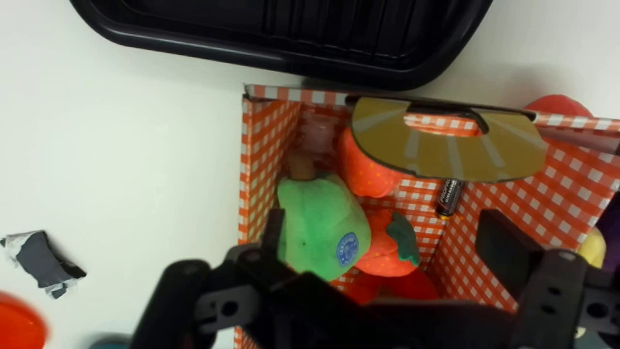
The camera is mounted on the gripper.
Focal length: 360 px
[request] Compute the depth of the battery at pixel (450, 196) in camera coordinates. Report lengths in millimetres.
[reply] 269 millimeters from the camera.
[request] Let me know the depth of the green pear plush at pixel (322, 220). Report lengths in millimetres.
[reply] Maybe 211 millimeters.
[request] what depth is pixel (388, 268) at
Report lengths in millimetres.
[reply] Roughly 257 millimeters from the viewpoint.
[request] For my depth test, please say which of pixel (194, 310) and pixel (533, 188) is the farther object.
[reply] Pixel (533, 188) is further away.
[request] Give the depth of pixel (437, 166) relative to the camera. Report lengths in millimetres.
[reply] Around 134 millimeters.
